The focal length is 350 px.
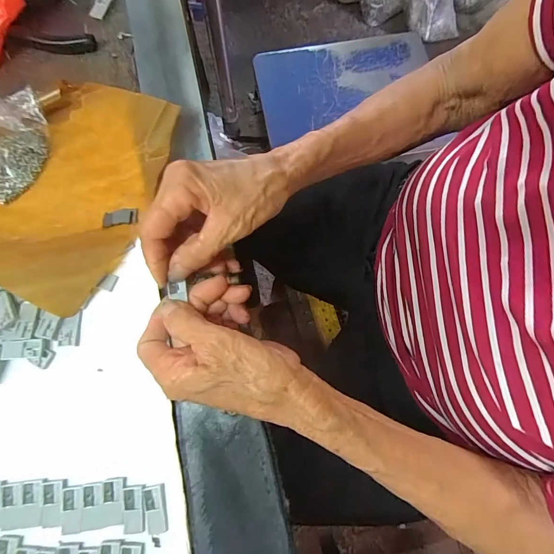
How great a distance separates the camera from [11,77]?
1.090 ft

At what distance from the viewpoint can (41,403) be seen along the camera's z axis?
0.25 meters

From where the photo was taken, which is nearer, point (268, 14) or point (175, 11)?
point (175, 11)

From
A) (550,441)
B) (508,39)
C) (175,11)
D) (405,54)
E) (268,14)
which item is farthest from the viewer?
(268,14)

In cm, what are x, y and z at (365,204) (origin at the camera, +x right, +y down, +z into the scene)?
(10.4, -8.4, 40.7)

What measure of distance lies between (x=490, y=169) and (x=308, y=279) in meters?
0.26

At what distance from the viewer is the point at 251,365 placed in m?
0.19

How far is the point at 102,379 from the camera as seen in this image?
24.9 cm

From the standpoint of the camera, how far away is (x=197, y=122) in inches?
12.26

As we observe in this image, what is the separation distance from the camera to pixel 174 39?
34.3 centimetres

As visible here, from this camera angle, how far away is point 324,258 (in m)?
0.44

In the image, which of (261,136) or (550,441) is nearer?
(550,441)

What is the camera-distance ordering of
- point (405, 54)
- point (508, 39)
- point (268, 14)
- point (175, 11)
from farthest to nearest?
point (268, 14) → point (405, 54) → point (175, 11) → point (508, 39)

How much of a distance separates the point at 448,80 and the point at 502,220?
0.461ft

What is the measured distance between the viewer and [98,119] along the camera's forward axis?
307 mm

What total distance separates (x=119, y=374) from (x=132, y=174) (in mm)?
164

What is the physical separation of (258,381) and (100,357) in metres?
0.14

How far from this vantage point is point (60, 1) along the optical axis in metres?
0.37

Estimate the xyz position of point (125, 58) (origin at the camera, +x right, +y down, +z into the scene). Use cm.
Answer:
(-14.8, -21.3, 34.1)

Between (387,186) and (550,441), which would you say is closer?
(550,441)

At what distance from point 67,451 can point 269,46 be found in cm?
144.3

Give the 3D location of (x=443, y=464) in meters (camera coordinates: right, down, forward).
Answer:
(0.103, 0.116, 0.214)

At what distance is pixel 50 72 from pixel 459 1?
4.730 feet
